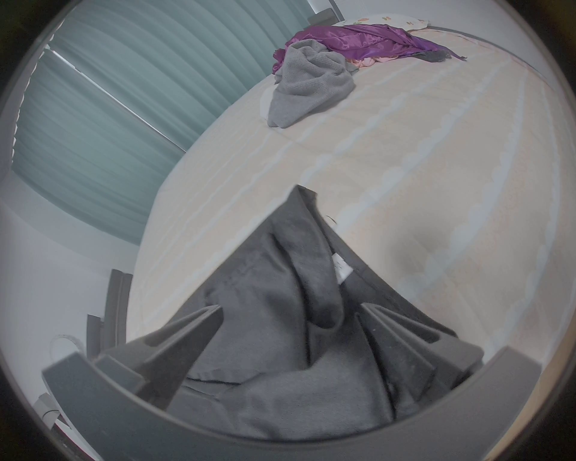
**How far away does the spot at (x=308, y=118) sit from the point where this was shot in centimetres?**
22.9 centimetres

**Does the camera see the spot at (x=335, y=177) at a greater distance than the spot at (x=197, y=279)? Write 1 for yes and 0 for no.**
0

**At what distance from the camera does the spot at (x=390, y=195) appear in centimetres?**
11.9 centimetres

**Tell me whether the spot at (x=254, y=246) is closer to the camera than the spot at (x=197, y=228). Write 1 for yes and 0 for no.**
1

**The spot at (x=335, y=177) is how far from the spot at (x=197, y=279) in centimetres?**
24.4 centimetres

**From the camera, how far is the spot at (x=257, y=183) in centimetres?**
22.9 centimetres

